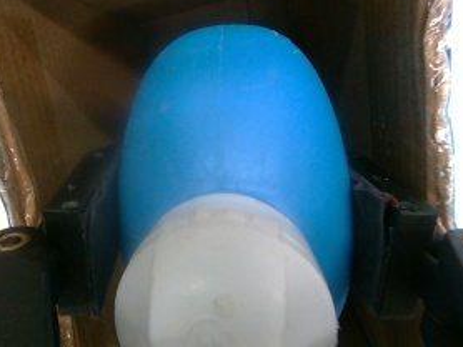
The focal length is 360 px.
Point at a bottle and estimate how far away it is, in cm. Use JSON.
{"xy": [202, 292], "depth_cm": 5.4}
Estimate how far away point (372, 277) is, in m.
0.07
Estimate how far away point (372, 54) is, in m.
0.09
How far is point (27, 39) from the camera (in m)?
0.10
